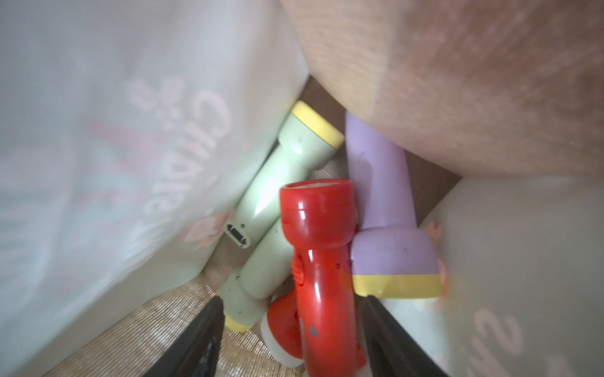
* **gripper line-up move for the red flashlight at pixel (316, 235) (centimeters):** right 1 / up 2
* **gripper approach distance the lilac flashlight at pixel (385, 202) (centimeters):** 5
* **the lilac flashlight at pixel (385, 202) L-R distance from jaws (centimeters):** right 5
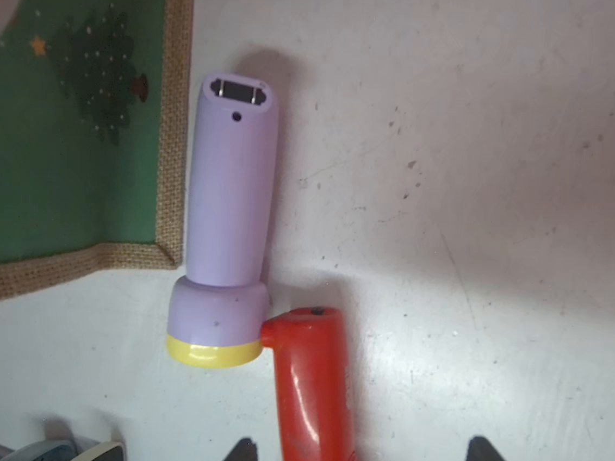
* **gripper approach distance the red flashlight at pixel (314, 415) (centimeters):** 5
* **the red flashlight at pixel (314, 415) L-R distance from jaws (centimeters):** left 2
